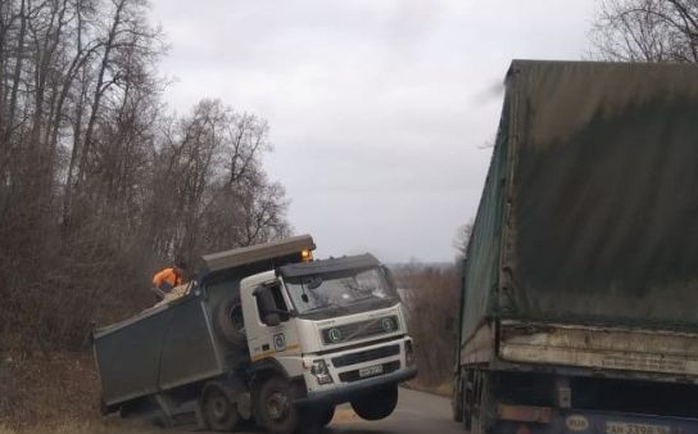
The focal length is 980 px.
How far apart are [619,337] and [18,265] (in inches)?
786

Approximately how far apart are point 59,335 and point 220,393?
11411 mm

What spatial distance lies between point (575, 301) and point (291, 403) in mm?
7137

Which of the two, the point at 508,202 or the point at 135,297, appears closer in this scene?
the point at 508,202

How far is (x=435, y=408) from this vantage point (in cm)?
2946

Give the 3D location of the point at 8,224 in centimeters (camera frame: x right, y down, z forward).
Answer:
(-872, 18, 2493)

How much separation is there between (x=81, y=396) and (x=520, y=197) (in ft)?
49.2

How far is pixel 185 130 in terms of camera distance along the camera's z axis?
55.5 metres

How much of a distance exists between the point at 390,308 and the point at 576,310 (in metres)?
7.14

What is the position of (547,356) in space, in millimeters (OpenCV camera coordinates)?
(1711, 1202, 8532)

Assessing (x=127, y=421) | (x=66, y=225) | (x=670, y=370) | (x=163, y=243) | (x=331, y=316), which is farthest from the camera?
(x=163, y=243)

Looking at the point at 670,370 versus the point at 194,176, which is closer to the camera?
the point at 670,370

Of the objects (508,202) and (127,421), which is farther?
(127,421)

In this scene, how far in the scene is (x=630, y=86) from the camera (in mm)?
8764

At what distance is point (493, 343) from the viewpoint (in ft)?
28.5

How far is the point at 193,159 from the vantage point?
51.7 metres

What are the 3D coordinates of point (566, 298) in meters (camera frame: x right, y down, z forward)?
(1.92, 0.72, 8.71)

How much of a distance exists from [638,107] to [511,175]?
1.26 metres

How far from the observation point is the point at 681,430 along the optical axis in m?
8.64

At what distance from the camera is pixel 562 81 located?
8914 millimetres

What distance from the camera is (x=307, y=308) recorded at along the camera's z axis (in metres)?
14.9

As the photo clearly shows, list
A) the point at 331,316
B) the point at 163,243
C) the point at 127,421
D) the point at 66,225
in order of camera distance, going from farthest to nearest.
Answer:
the point at 163,243, the point at 66,225, the point at 127,421, the point at 331,316

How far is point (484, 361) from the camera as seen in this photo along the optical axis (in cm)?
934
